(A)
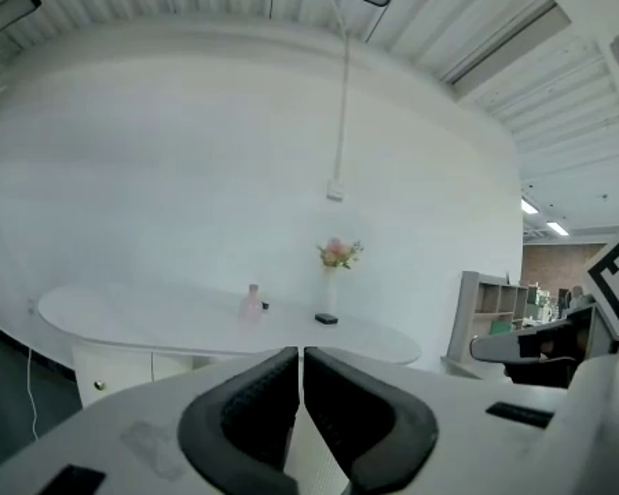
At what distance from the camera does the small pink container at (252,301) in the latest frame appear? 0.635 m
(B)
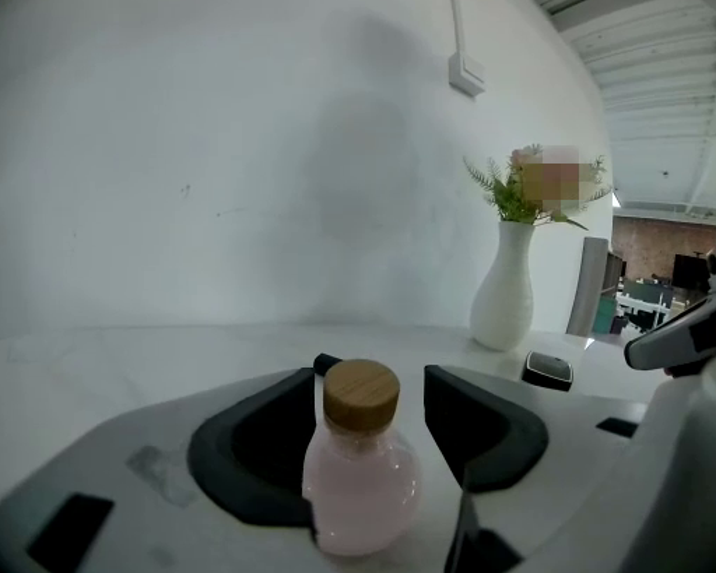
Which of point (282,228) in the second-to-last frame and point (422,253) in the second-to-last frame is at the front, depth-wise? point (282,228) in the second-to-last frame
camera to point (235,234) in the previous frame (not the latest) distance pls 0.907 m
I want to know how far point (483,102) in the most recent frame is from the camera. 0.361 m
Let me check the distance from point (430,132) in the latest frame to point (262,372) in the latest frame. 0.491 m
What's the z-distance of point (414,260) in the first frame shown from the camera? 1.127 m
